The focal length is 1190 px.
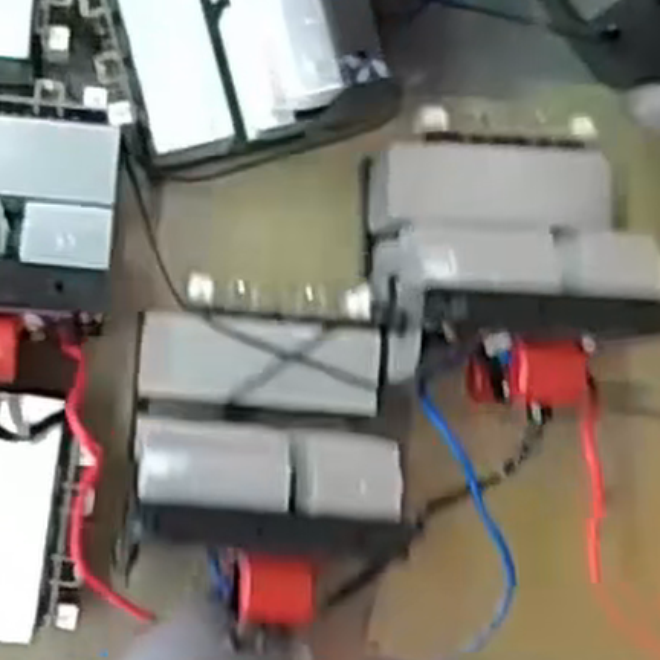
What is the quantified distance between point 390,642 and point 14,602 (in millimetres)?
177

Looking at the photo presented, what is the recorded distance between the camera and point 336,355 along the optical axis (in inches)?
19.88

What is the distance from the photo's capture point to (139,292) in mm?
549

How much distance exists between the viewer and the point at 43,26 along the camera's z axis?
19.77 inches

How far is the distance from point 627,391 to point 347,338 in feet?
0.530

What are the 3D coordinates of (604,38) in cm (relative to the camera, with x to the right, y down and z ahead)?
(12.8, -13.6, 57.4)

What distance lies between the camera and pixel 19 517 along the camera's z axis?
0.482 m

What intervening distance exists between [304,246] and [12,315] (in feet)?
0.570

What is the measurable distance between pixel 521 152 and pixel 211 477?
0.210 metres

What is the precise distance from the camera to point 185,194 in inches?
22.10

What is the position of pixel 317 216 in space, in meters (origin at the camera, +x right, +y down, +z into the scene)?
(-0.007, -0.054, 0.573)

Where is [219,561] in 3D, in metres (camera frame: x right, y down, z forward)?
(-0.045, 0.094, 0.482)

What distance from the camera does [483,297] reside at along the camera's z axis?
1.515 ft

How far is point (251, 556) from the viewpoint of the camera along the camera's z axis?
1.453 ft

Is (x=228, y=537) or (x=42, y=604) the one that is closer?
(x=228, y=537)

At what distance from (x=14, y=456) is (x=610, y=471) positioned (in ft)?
0.945

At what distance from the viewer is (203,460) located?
45.2 cm

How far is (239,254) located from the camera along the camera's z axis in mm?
573

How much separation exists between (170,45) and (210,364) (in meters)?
0.139
